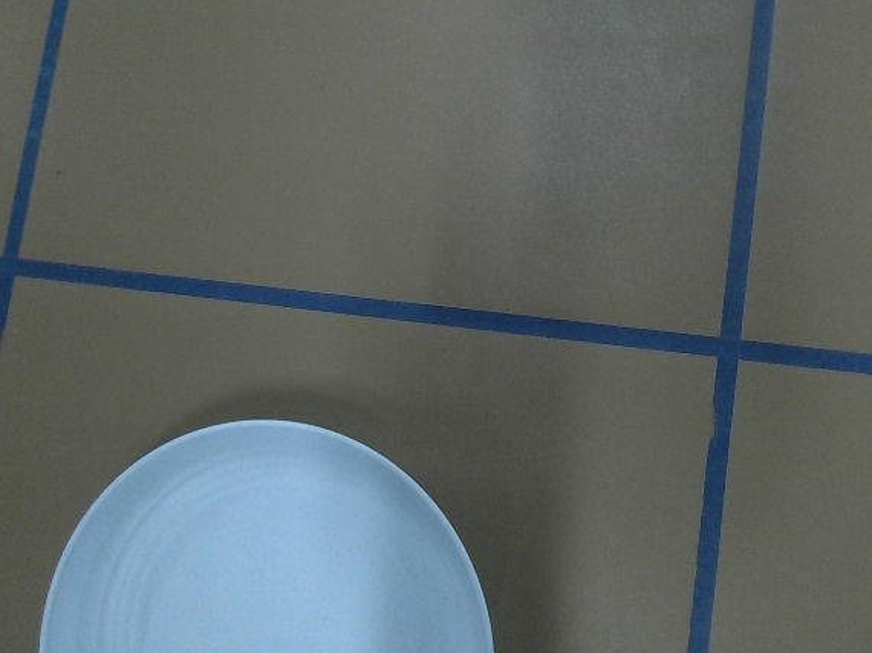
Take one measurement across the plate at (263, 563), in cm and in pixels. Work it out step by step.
Physical size ≈ 21.0 cm
Edges: (60, 562), (470, 562)
Apparent size = 470 − 60 = 410 px
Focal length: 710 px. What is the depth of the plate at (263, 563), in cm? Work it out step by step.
Distance = focal length × physical size / apparent size = 710 × 21.0 / 410 = 36.4 cm
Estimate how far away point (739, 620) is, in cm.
34.8
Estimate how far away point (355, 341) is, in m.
0.380
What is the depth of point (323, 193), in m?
0.389
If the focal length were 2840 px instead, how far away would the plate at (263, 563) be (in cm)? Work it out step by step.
Distance = focal length × physical size / apparent size = 2840 × 21.0 / 410 = 145.5 cm
